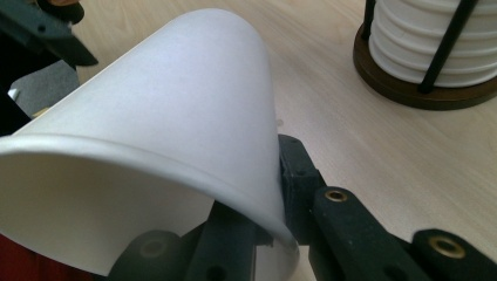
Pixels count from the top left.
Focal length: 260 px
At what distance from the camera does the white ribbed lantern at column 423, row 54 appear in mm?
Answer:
Depth: 151 millimeters.
